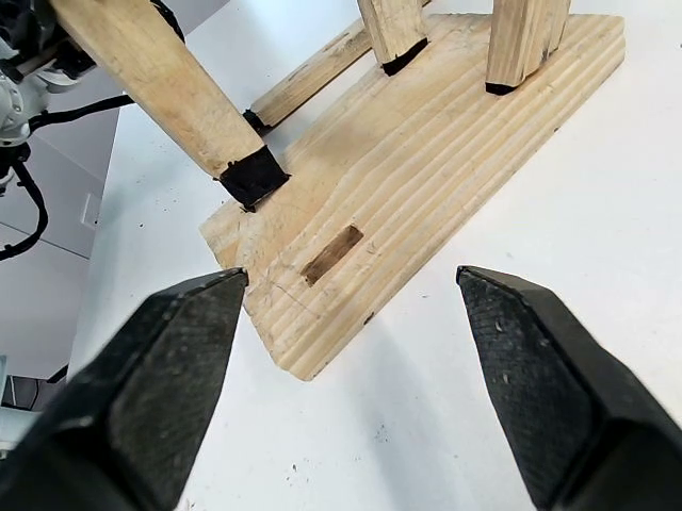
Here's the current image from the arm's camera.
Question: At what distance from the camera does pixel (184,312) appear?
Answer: 6.7 centimetres

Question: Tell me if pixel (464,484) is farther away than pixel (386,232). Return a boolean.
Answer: false

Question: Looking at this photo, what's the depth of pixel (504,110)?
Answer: 16.7 centimetres

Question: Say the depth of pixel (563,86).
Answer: 16.4 centimetres

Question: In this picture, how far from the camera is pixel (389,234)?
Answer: 15.9 centimetres

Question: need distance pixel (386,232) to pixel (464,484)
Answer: 10.6 centimetres

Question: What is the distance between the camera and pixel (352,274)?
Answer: 15.6 centimetres

